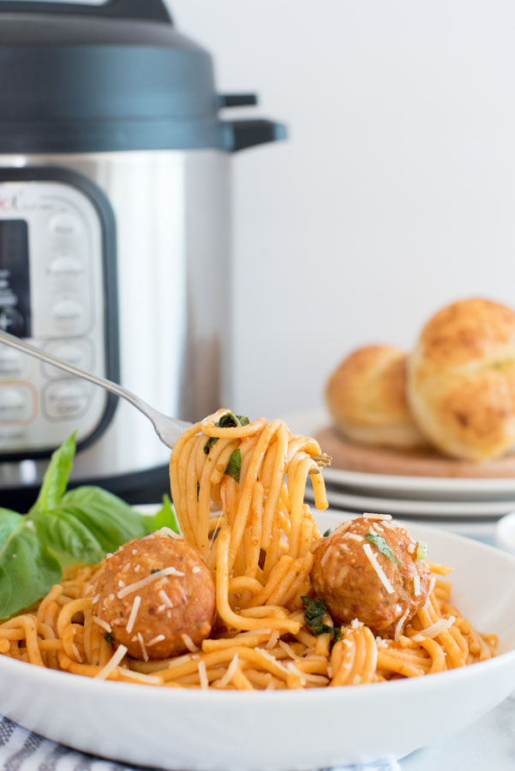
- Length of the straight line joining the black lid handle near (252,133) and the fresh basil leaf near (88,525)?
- approx. 9.8 inches
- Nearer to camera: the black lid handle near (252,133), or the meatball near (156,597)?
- the meatball
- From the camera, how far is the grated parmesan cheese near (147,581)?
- approx. 20.9 inches
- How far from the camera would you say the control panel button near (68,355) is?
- approx. 28.1 inches
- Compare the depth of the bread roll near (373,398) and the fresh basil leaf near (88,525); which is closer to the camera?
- the fresh basil leaf
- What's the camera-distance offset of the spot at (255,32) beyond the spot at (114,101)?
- approx. 10.3 inches
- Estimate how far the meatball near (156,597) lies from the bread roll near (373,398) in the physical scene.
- approx. 13.5 inches
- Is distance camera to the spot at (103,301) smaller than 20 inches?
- no
